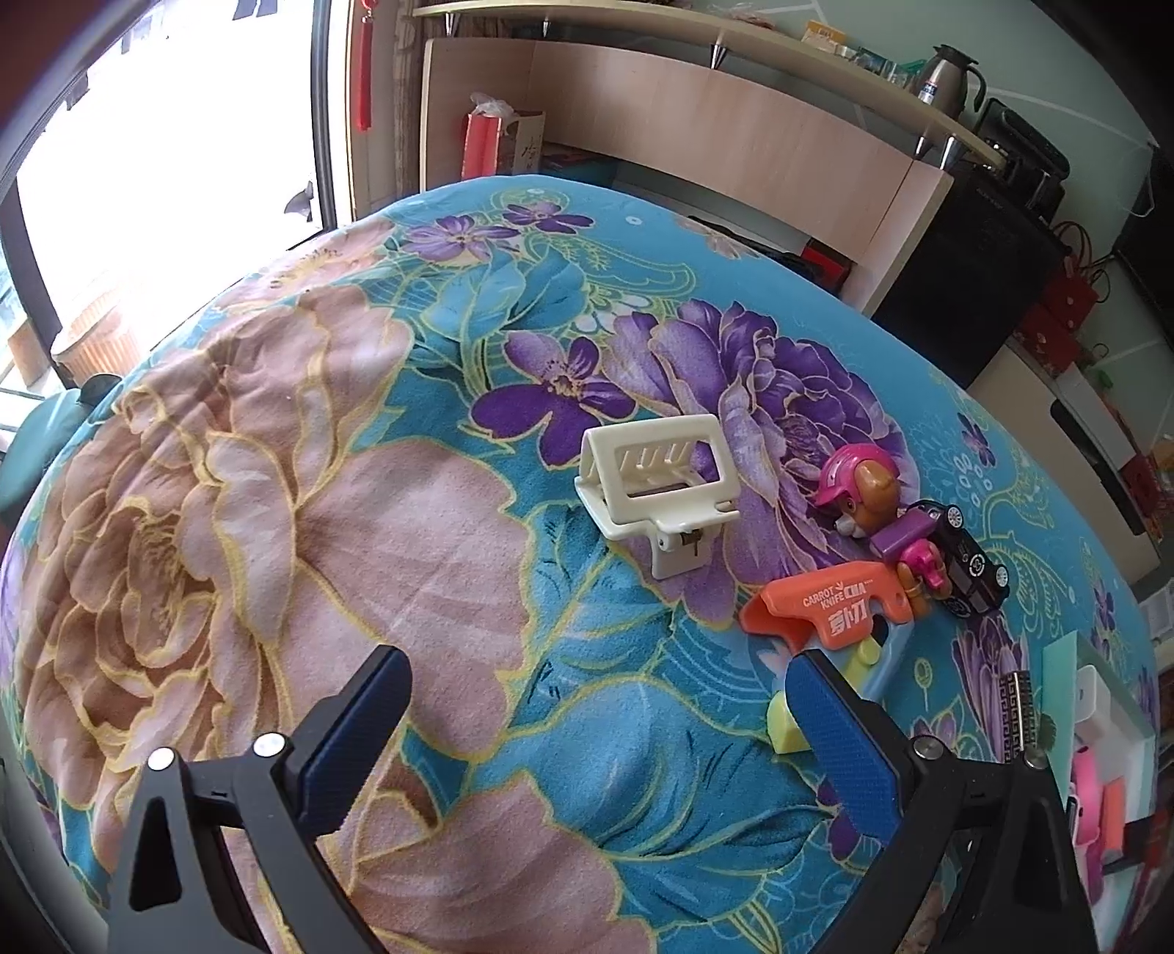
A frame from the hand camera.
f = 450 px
the cream plastic clip - width	0.054m.
the cream plastic clip seen at (637, 481) to the black toy car seen at (980, 581) straight line	0.174m.
